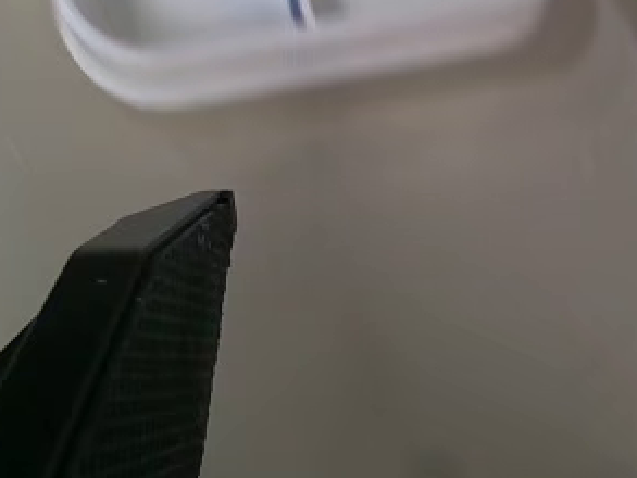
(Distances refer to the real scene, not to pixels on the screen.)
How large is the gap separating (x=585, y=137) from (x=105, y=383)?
0.107m

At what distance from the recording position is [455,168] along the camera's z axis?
0.144m

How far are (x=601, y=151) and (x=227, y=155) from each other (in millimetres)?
65

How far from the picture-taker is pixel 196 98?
143 millimetres

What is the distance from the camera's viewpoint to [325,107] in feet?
0.476

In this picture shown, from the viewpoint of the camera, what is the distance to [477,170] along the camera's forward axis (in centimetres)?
14.4

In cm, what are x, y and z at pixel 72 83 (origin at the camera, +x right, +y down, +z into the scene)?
(-4.0, -2.6, 14.2)

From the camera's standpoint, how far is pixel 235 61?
0.146m

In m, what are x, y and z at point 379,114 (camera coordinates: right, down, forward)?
(0.010, -0.021, 0.146)

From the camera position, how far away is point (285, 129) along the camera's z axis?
0.470 ft

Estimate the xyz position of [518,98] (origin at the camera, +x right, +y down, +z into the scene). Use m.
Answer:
(0.036, -0.025, 0.149)

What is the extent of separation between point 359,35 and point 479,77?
2.2cm

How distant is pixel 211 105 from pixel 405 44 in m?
0.035

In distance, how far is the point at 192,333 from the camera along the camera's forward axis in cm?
8.8

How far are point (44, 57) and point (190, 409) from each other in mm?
80

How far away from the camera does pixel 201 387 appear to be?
0.299 feet

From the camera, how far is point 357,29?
14.9cm
